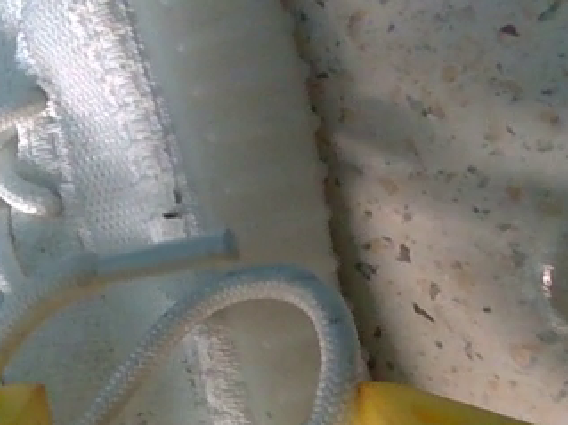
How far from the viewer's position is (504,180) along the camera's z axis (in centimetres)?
9.8

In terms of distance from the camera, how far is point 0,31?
0.139m

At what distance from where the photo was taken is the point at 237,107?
0.107m

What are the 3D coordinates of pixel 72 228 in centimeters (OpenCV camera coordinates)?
(-3.9, 0.3, 12.4)

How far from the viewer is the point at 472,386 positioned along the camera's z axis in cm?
11.6

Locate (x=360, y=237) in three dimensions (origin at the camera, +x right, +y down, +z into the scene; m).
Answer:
(0.013, 0.004, 0.123)

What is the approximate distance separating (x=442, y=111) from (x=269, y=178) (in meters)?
0.027

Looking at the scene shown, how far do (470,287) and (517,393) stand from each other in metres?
0.017

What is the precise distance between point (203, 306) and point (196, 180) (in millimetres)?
19

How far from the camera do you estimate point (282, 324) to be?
0.369ft

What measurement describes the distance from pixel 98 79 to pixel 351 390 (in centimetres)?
6.2

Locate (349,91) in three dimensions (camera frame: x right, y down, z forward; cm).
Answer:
(1.0, -1.9, 11.2)

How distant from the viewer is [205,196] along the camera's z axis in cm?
10.7

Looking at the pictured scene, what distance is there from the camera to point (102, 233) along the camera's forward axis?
0.404 feet

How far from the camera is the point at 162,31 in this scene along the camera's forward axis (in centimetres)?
10.5

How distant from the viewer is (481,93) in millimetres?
96
